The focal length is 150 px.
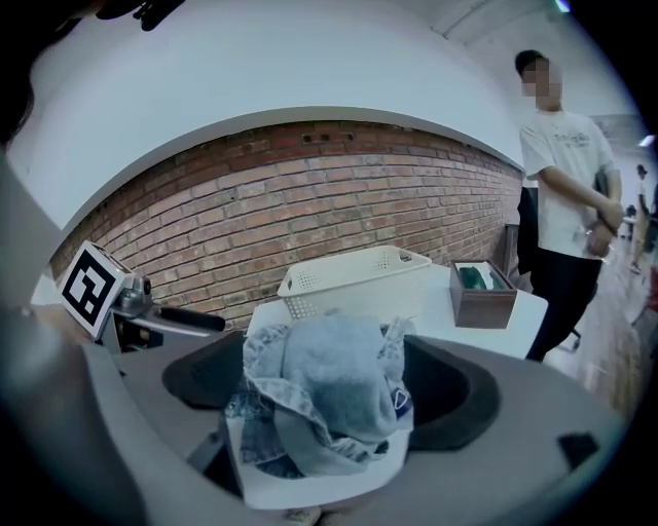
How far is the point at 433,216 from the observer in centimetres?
73.6

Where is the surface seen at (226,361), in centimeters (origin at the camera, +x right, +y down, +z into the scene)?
(-4.6, 4.7, 5.9)

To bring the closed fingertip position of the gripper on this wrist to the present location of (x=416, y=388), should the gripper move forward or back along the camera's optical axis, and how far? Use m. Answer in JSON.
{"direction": "back", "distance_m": 0.047}

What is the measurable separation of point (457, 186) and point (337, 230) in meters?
0.87

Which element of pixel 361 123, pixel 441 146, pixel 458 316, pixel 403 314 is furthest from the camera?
pixel 441 146

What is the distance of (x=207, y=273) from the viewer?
541 millimetres

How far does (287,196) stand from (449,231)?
3.093ft

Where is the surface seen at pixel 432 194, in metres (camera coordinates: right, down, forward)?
(0.595, -0.369, 0.709)

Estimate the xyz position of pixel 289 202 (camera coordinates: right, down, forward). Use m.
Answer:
(-0.130, -0.227, 0.567)

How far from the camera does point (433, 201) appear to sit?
0.72 metres

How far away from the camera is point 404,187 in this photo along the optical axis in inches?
26.07

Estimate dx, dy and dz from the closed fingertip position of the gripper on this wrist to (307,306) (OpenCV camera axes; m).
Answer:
(-0.024, 0.038, 0.202)

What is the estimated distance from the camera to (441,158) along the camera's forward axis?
2.234 ft

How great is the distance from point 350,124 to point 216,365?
825mm

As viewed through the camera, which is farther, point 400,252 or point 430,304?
point 400,252

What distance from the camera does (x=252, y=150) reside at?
0.49 meters

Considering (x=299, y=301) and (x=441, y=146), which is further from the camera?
(x=441, y=146)

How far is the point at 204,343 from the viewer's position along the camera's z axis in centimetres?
5.2

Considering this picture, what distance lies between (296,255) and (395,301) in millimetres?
411

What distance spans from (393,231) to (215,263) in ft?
2.58

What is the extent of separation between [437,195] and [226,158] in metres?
1.04

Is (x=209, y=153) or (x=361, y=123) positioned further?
(x=361, y=123)

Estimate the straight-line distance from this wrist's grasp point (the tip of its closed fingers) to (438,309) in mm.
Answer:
395

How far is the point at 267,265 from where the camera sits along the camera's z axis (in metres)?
0.59

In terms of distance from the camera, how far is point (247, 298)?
1.970ft

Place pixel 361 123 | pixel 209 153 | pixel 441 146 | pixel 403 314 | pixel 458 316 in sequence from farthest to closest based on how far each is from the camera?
pixel 441 146 > pixel 361 123 > pixel 209 153 > pixel 403 314 > pixel 458 316

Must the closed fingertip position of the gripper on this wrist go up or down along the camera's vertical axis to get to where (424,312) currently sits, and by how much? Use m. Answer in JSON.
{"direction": "down", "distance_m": 0.079}
